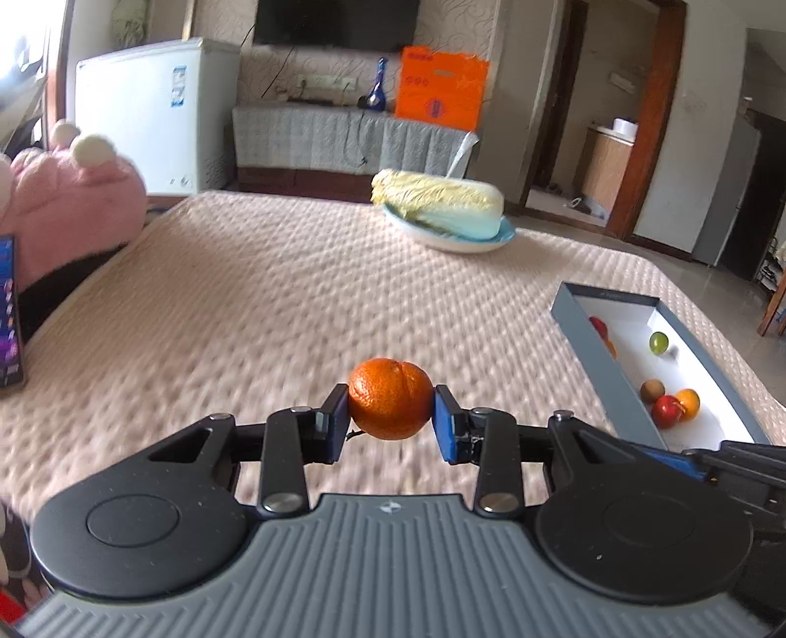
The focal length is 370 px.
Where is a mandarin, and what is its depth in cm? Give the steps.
Position in the image: (391, 399)
Opposite edges: (391, 358), (391, 440)
Span in the image = 440 - 358 = 82 px
Physical span ≈ 3.2 cm
Depth = focal length × physical span / span in the image = 370 × 3.2 / 82 = 14.4 cm
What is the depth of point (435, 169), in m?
1.72
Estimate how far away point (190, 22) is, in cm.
144.4
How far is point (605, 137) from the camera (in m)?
2.69
